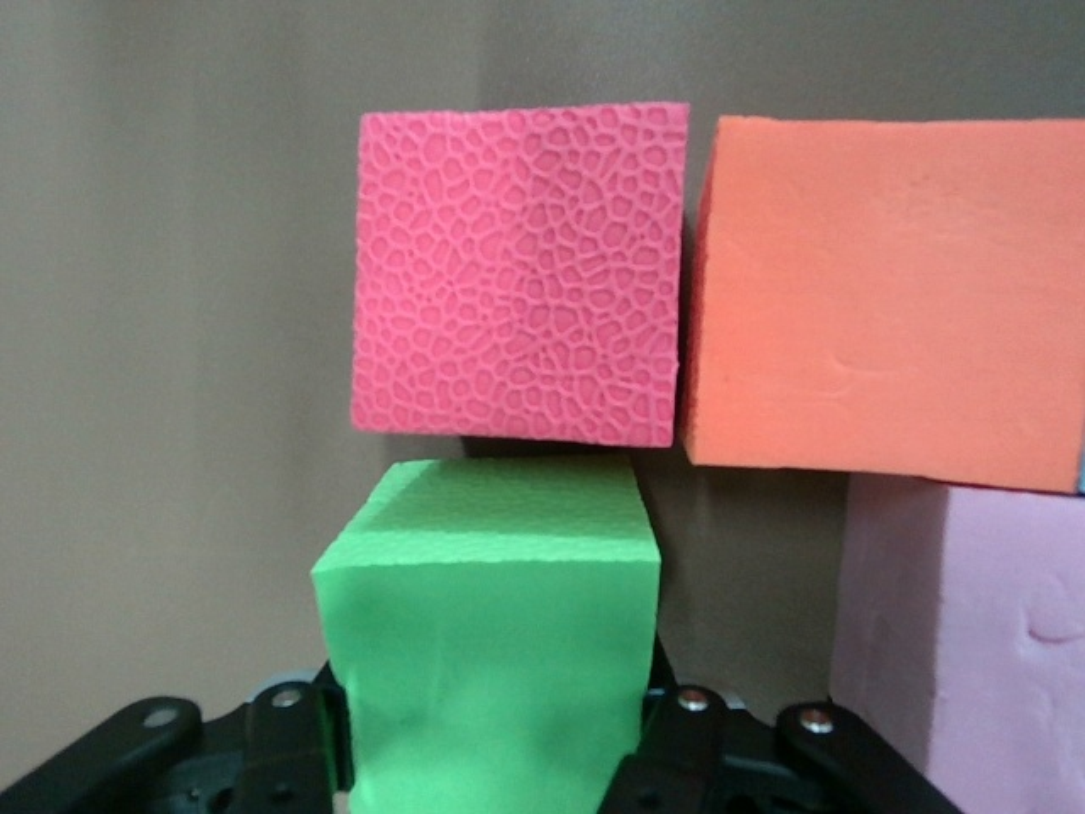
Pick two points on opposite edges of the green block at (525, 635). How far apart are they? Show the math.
Actual size ≈ 5.7 cm
Edge pixels: (326, 641), (653, 632)
Apparent size = √((653 − 326)² + (641 − 632)²) = 327 px
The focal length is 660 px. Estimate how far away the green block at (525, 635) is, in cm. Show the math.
Depth = focal length × actual size ÷ apparent size = 660 × 5.7 ÷ 327 = 11.5 cm
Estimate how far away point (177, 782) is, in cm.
10.2
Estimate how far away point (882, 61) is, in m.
0.160
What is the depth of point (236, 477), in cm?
19.4
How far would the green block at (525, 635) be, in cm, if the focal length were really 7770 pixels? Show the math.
Depth = focal length × actual size ÷ apparent size = 7770 × 5.7 ÷ 327 = 135.4 cm
